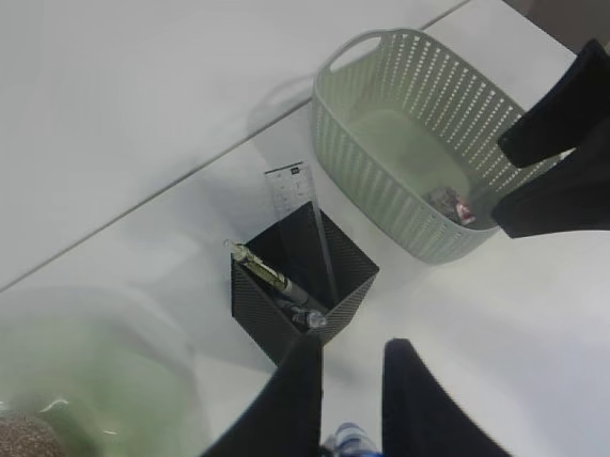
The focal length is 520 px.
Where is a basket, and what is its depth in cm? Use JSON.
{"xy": [409, 120], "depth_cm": 57.7}
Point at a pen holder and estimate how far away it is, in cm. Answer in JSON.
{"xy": [295, 256], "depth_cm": 41.1}
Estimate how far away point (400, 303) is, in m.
0.469
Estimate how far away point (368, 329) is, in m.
0.451
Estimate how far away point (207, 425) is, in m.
0.390
